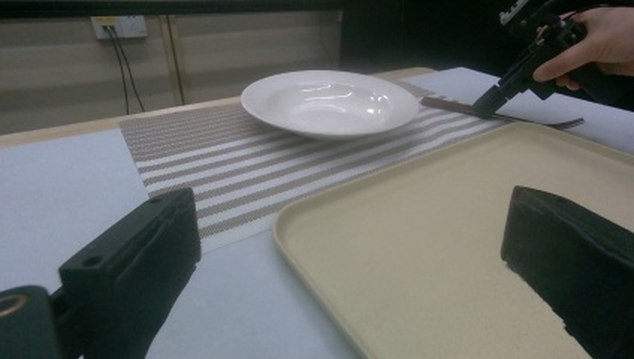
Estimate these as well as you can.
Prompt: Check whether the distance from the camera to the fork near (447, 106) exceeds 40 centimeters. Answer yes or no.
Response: yes

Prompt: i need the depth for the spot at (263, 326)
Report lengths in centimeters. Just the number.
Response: 18.1

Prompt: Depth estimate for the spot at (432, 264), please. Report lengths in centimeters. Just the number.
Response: 22.1

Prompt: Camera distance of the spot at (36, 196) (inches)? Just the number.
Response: 10.6

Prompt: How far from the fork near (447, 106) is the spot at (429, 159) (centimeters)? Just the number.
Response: 19.1

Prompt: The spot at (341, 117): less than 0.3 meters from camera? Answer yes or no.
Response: no

